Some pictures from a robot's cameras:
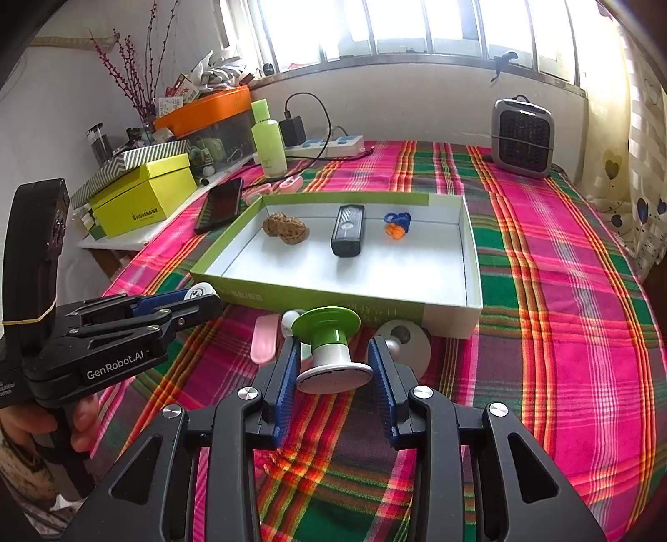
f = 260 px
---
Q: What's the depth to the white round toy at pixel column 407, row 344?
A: 14.6 cm
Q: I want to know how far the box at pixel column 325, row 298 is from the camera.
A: 17.1 cm
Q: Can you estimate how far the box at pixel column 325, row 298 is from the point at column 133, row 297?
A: 14.8 cm
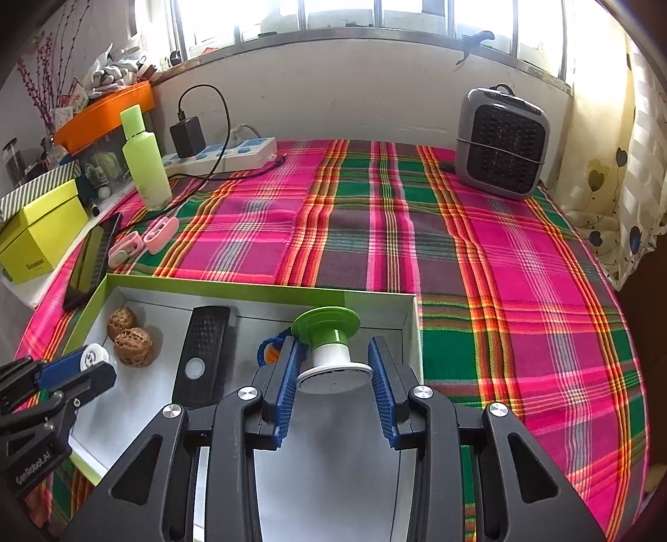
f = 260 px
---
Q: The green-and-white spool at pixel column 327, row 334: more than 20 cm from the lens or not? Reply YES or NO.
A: NO
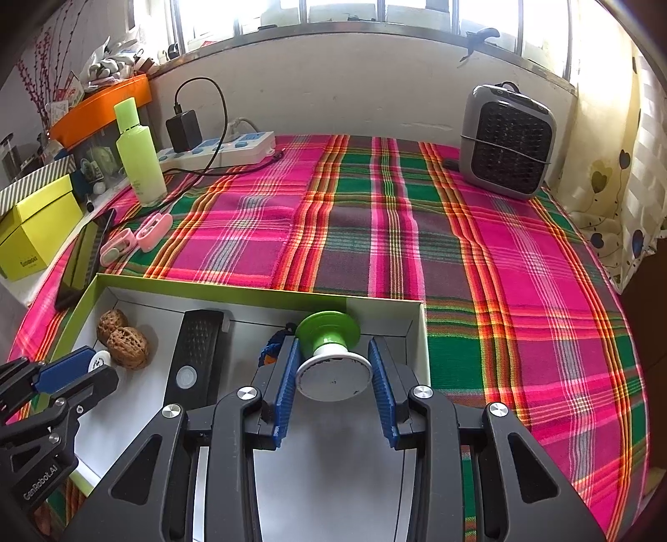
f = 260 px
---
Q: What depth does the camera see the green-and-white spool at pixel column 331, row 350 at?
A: 10.4 cm
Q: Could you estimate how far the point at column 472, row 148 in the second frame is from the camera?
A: 23.6 cm
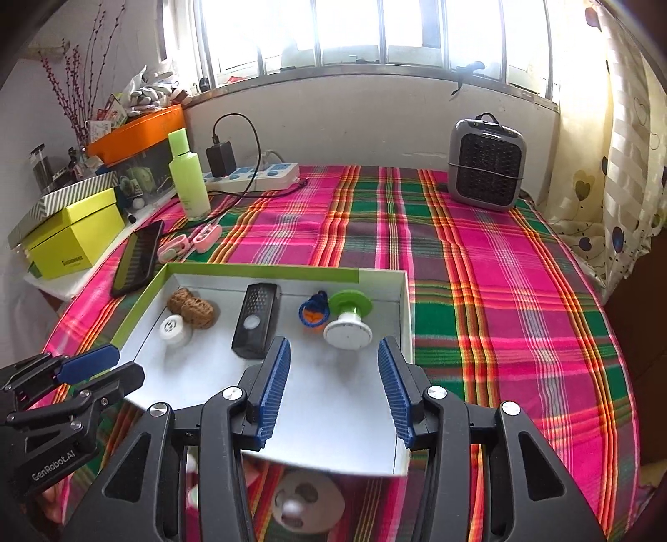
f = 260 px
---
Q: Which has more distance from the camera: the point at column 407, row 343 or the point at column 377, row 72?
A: the point at column 377, row 72
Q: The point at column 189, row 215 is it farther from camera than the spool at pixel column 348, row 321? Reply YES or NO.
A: YES
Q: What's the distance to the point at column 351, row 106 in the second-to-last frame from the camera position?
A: 40.2 cm
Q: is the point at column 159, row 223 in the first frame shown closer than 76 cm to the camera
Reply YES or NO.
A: YES
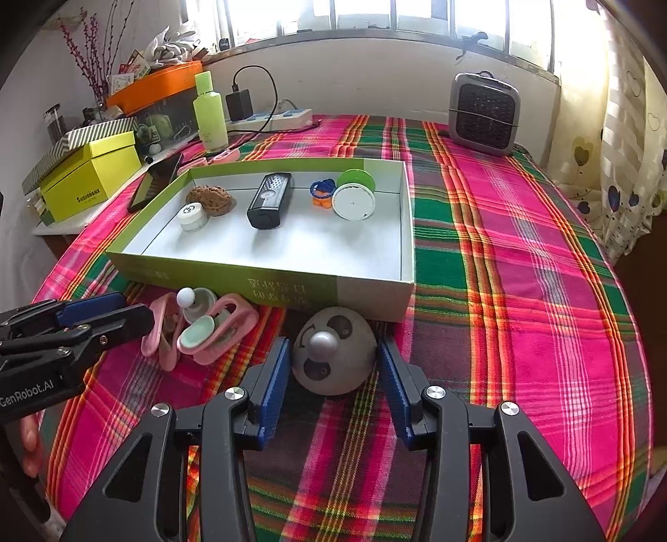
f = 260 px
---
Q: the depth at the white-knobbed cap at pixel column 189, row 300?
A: 12.9 cm
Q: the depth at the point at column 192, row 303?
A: 14.1 cm
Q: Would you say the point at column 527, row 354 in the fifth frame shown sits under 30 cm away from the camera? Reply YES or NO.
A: YES
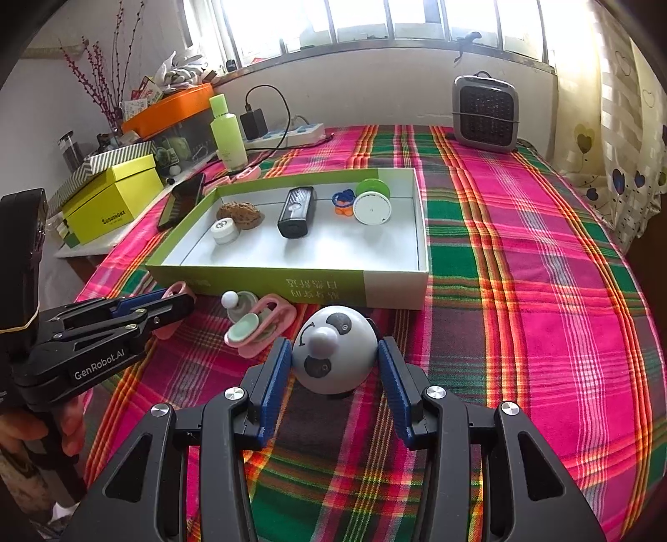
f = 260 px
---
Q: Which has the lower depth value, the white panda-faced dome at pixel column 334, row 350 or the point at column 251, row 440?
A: the point at column 251, row 440
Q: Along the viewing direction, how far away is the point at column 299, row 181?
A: 26.4 cm
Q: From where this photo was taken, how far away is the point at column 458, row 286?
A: 16.8 cm
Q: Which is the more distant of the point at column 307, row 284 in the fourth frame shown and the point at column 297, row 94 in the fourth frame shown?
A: the point at column 297, row 94 in the fourth frame shown
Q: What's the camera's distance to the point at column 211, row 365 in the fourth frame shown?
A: 18.4 cm
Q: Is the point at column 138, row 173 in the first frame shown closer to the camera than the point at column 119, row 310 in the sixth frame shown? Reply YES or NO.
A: NO
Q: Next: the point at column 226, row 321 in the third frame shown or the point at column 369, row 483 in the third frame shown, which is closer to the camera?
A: the point at column 369, row 483 in the third frame shown
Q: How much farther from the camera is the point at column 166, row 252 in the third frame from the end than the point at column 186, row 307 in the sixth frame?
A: 12.1 cm
